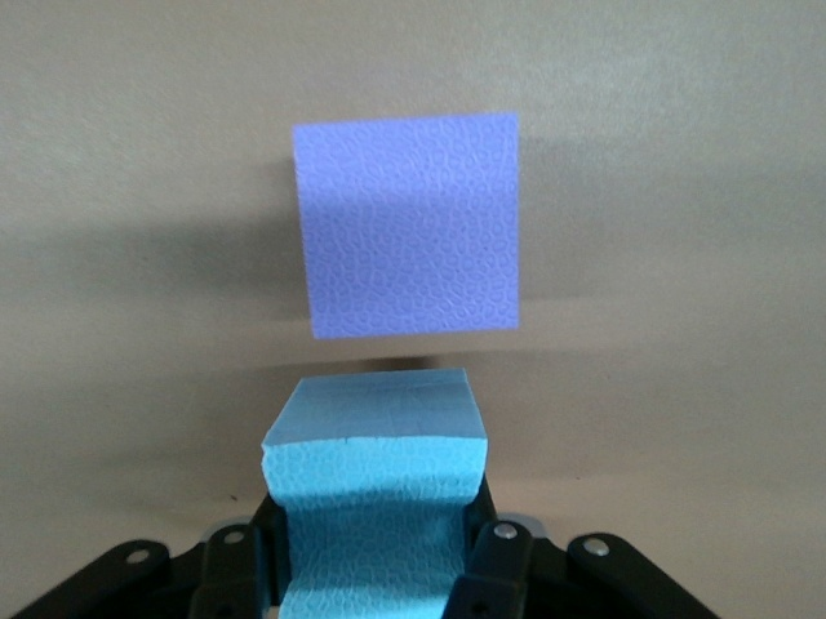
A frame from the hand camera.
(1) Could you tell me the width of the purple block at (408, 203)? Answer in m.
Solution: 0.057 m
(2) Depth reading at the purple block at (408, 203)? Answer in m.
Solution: 0.131 m
